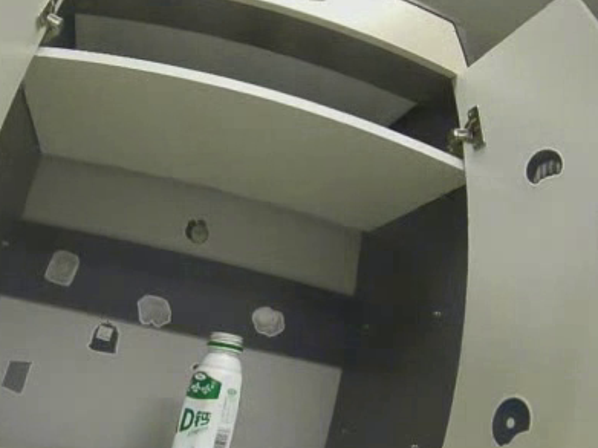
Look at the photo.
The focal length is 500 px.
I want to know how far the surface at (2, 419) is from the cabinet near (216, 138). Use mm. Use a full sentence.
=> The actual distance between the surface at (2, 419) and the cabinet near (216, 138) is close to 485mm.
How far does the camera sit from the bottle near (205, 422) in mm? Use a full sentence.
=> Along the camera's viewing axis, the bottle near (205, 422) is 433mm out.
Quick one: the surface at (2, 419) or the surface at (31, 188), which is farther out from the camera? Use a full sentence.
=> Between the surface at (2, 419) and the surface at (31, 188), the one that lies farther from the camera is the surface at (31, 188).
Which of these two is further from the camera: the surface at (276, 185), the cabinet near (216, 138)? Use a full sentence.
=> Given the surface at (276, 185) and the cabinet near (216, 138), the farther one from the lens is the surface at (276, 185).
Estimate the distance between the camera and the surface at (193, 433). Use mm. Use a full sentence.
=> From the viewpoint of this photo, the surface at (193, 433) is 430mm away.
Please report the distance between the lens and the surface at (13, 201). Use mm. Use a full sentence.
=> The range from the camera to the surface at (13, 201) is 521mm.
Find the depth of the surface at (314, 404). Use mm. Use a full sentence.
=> The surface at (314, 404) has a depth from the camera of 669mm.
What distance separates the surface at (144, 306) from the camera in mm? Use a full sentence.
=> The surface at (144, 306) has a depth from the camera of 613mm.
